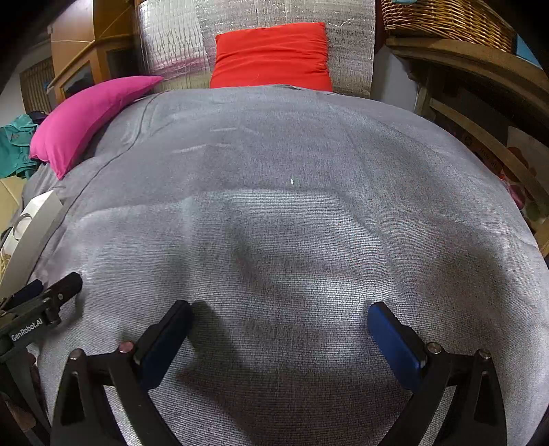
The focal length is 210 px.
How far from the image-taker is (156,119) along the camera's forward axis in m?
0.379

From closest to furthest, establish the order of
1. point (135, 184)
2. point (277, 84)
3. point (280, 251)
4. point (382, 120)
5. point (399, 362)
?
point (399, 362), point (280, 251), point (135, 184), point (382, 120), point (277, 84)

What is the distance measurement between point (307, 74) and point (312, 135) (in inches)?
17.89

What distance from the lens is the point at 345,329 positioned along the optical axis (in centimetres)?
10.0

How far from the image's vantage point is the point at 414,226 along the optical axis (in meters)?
0.144

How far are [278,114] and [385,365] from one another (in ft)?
1.178

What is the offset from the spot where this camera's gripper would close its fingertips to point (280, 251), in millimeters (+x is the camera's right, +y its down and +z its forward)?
(0, -31, 2)

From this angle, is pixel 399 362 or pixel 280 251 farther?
pixel 280 251

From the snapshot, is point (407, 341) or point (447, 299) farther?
point (447, 299)

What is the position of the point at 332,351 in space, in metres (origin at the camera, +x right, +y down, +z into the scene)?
(0.027, 0.055, 0.093)

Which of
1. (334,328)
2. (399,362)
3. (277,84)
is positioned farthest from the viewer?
(277,84)

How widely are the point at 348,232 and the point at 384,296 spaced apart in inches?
2.00

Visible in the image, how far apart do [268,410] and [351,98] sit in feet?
1.919

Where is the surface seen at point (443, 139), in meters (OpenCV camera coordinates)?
(0.303, -0.188, 0.263)

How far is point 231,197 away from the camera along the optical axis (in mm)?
164

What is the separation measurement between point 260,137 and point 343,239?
0.183 m

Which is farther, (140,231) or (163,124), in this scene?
(163,124)

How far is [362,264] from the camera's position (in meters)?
0.125

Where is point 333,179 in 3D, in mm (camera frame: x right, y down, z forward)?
(49, -55, 178)

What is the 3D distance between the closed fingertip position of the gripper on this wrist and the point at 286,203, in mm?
70

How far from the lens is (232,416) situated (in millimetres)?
72

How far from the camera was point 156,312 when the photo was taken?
0.108 m

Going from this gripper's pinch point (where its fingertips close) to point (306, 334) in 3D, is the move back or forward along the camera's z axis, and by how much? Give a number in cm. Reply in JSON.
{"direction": "back", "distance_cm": 3.0}

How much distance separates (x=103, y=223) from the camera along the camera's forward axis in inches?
6.67

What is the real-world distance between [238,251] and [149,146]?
0.324m

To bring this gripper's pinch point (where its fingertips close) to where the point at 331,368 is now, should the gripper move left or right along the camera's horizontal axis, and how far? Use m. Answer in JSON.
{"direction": "right", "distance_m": 0.025}

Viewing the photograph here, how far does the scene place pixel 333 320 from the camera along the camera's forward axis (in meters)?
0.103
